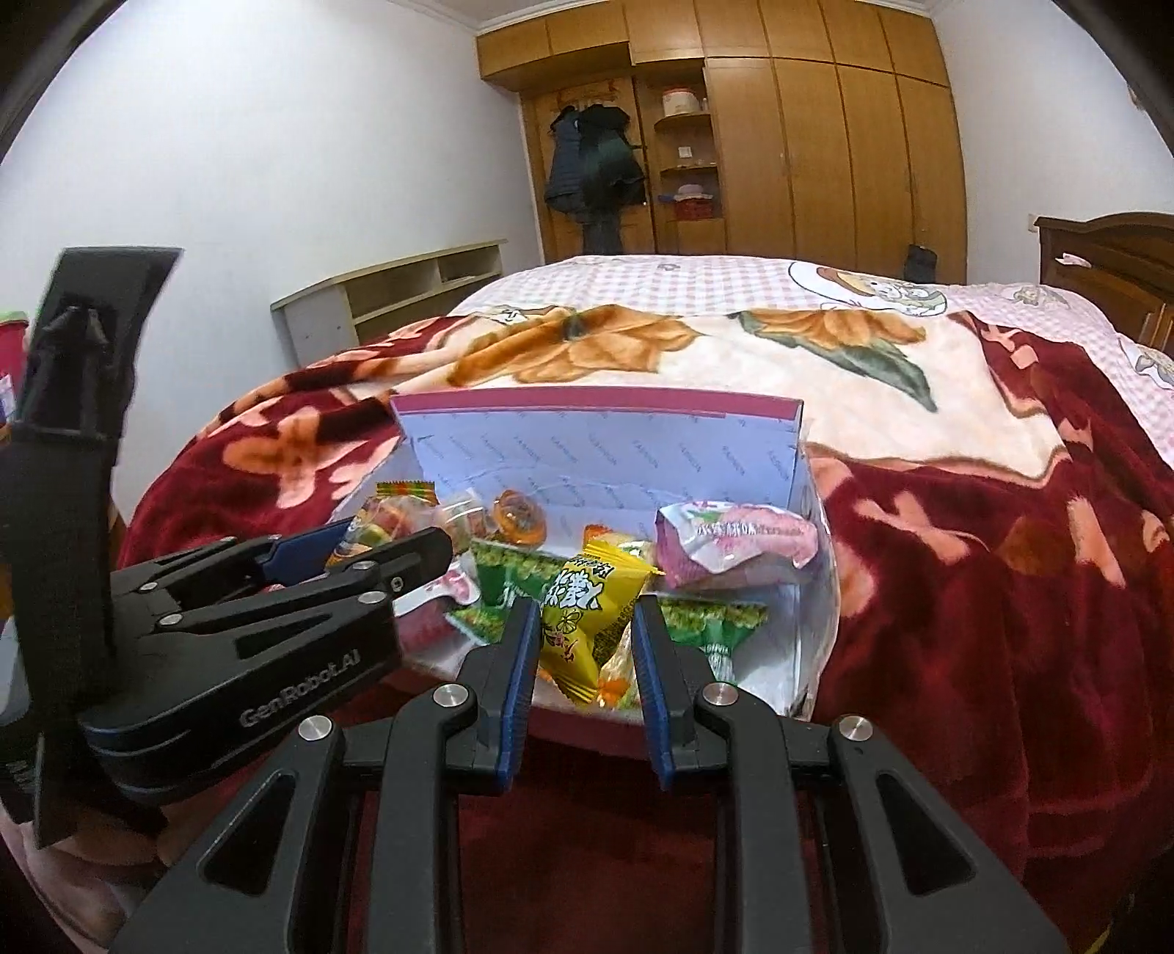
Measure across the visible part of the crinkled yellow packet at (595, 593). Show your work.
Real size ≈ 4.3 cm
Endpoints: (554, 681), (618, 546)
Apparent size = √((618 − 554)² + (681 − 546)²) = 149 px
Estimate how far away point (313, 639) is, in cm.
7.6
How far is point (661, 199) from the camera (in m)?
2.66
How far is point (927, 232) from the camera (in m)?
1.81
